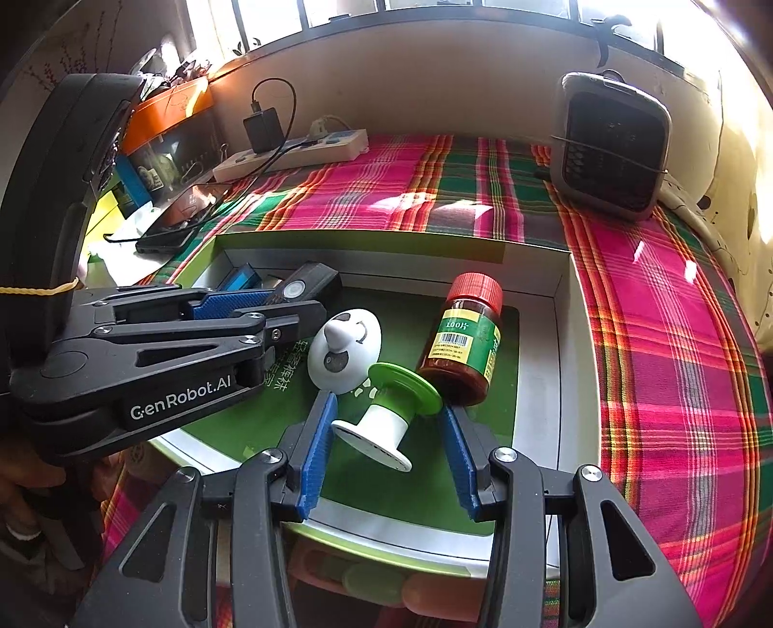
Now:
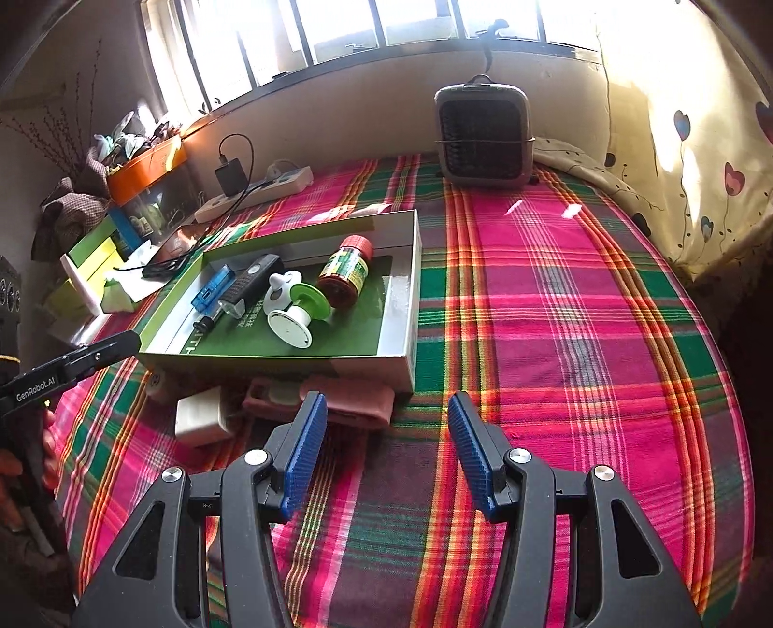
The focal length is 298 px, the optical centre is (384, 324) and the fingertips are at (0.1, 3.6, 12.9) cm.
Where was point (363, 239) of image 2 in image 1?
[487, 279]
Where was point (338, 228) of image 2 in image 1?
[440, 244]
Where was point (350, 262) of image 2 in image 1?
[482, 338]
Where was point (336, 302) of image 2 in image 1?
[447, 395]
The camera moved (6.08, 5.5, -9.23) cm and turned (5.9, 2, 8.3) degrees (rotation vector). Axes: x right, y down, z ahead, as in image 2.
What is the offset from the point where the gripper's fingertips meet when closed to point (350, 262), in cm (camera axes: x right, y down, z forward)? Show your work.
Match in image 1: (482, 338)
Lens distortion: small
With the camera's turn undone = (482, 338) rotated by (-5.9, -2, -8.3) degrees = (475, 355)
Shift in x = 475 - 350 = 125 px
Pixels from centre = 475 - 384 = 91 px
Depth = (focal length * move right - pixels from centre * move ahead) / shift = (298 * 6.08 - 91 * (-9.23)) / 125 = (1811.84 - (-839.93)) / 125 = 2651.77 / 125 = 21.2 cm
Right of the camera = (x - centre x) * depth / focal length = (350 - 384) * 21.2 / 298 = -2.4 cm
Down from the camera = (y - centre y) * depth / focal length = (262 - 324) * 21.2 / 298 = -4.4 cm
Offset = (right, down, depth) - fingertips = (-2.4, -4.4, 21.2) - (0.1, 3.6, 12.9) = (-2.5, -8.0, 8.3) cm
Is that point where the fingertips would close? no
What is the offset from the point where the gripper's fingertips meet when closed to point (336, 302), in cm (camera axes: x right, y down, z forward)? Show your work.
Match in image 1: (447, 395)
Lens distortion: small
With the camera's turn undone = (447, 395) rotated by (-5.9, -2, -8.3) degrees = (450, 418)
Shift in y = 418 - 302 = 116 px
Pixels from centre = 418 - 324 = 94 px
Depth = (focal length * move down - pixels from centre * move ahead) / shift = (298 * 5.5 - 94 * (-9.23)) / 116 = (1639 - (-867.62)) / 116 = 2506.62 / 116 = 21.6 cm
Right of the camera = (x - centre x) * depth / focal length = (336 - 384) * 21.6 / 298 = -3.5 cm
Down from the camera = (y - centre y) * depth / focal length = (302 - 324) * 21.6 / 298 = -1.6 cm
Offset = (right, down, depth) - fingertips = (-3.5, -1.6, 21.6) - (0.1, 3.6, 12.9) = (-3.6, -5.2, 8.7) cm
Is that point where the fingertips would close? no
